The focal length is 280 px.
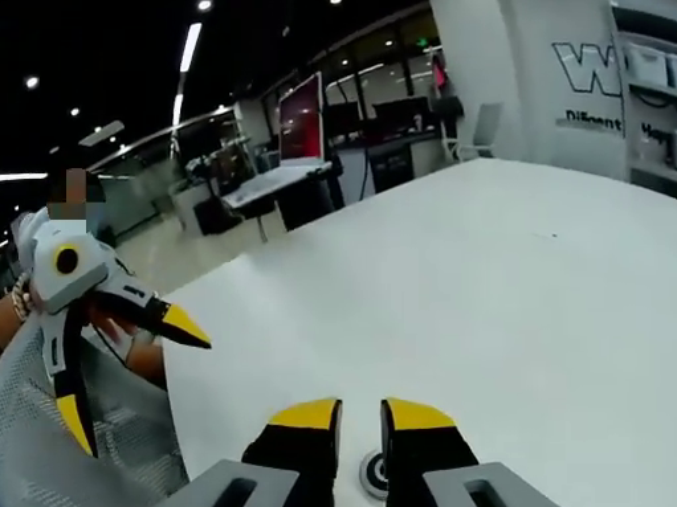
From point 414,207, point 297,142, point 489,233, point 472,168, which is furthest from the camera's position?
point 472,168

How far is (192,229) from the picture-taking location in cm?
326.6

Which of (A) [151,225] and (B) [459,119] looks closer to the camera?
(B) [459,119]

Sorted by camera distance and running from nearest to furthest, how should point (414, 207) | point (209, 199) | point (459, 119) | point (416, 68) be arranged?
point (414, 207)
point (459, 119)
point (416, 68)
point (209, 199)

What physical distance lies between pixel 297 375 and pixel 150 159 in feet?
16.822

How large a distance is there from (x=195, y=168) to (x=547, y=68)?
3769 millimetres

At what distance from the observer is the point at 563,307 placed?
0.784 ft

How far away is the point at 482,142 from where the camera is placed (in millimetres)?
1884

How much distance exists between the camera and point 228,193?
0.779m

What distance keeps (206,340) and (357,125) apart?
2.641 m

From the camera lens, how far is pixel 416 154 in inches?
83.78

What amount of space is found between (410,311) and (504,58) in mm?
2343

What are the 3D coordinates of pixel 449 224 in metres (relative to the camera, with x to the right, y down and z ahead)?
(0.208, -0.056, 0.495)

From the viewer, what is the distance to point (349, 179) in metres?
1.979

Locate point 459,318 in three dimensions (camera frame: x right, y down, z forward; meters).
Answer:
(0.131, 0.071, 0.280)

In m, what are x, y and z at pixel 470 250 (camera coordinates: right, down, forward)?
(0.203, -0.005, 0.396)

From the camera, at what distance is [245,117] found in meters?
4.407

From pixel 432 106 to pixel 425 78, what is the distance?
36.29 inches

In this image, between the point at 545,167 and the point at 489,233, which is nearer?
the point at 489,233

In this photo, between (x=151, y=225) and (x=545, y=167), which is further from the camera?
(x=151, y=225)

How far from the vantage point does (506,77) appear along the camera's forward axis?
1588mm

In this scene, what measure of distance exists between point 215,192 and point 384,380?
11.340 feet

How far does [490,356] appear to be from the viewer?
22.2 cm
